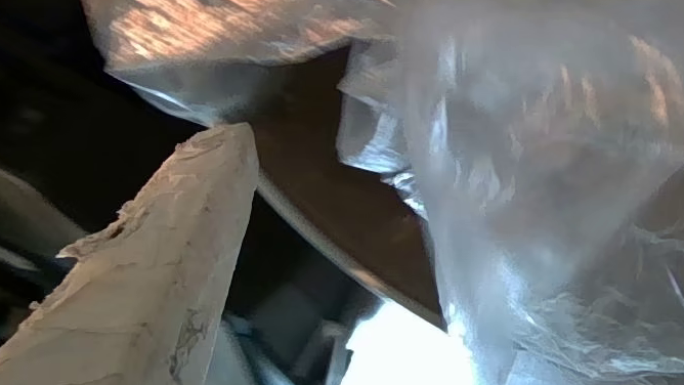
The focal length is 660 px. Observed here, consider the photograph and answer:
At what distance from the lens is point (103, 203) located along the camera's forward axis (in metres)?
0.419

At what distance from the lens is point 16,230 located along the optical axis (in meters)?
0.458

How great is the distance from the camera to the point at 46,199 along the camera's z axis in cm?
40.5

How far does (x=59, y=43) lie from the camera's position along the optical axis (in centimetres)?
47.6

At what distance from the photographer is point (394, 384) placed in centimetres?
94.2

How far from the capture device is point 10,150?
41.4 centimetres

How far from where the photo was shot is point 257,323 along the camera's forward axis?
48.9 cm
